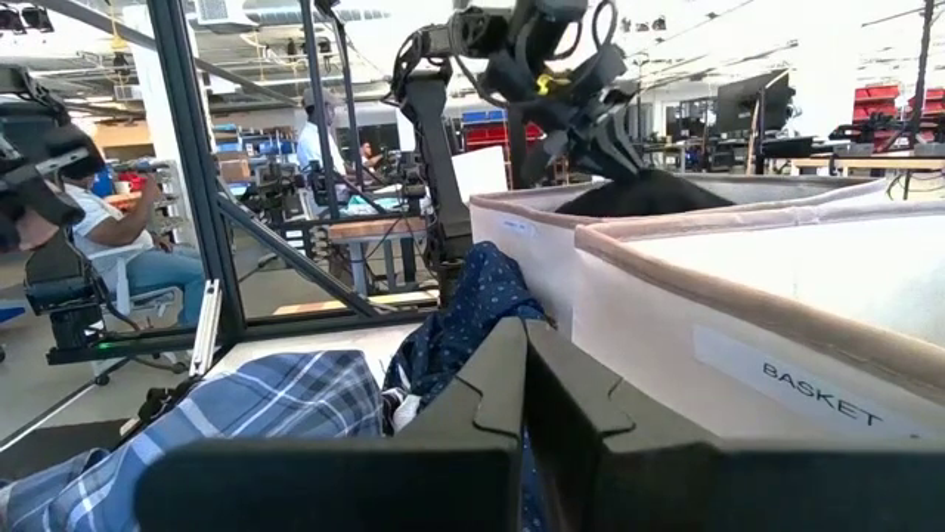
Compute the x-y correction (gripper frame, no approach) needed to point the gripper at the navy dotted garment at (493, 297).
right: 0.2 inches; down: 4.1 inches
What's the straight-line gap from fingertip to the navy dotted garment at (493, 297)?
11.0 inches
